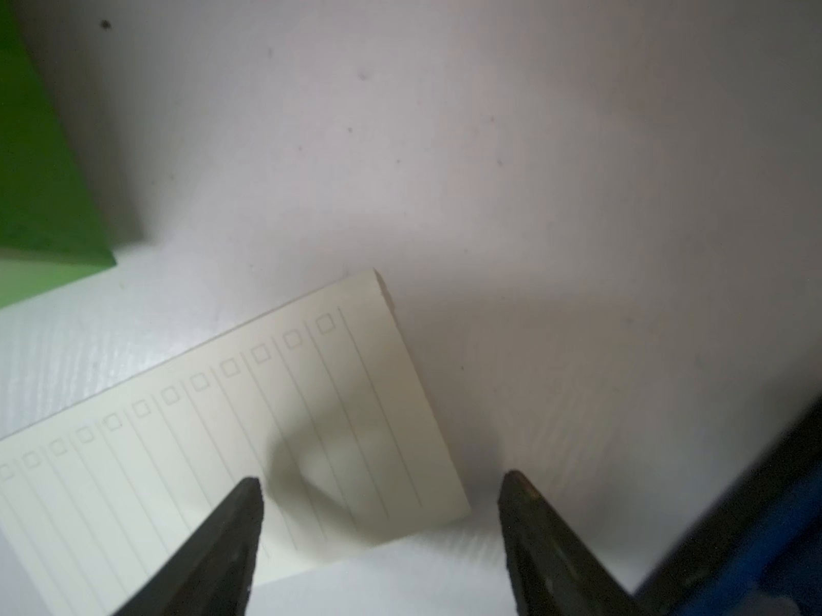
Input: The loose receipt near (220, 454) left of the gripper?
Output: yep
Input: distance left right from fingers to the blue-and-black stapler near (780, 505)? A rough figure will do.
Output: About 11 cm to the right, I think.
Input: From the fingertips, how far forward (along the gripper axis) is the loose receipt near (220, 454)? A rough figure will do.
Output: Still 1 cm.
